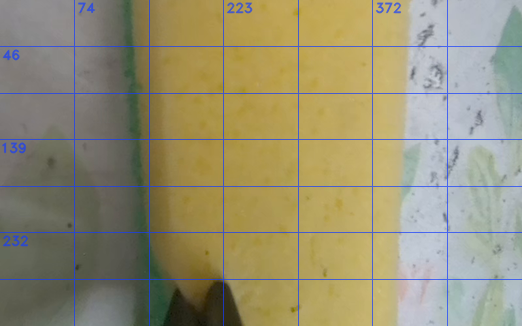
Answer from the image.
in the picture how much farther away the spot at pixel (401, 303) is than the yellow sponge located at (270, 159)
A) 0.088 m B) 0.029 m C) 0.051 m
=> A
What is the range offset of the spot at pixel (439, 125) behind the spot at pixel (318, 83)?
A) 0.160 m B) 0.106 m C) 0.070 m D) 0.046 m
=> C
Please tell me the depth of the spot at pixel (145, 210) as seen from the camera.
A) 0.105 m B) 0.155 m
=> A
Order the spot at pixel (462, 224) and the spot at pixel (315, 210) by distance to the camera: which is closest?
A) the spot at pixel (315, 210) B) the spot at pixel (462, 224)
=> A
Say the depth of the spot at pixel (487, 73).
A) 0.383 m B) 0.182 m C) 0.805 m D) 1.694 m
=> B
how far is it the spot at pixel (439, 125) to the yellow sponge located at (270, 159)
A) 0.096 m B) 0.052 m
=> A
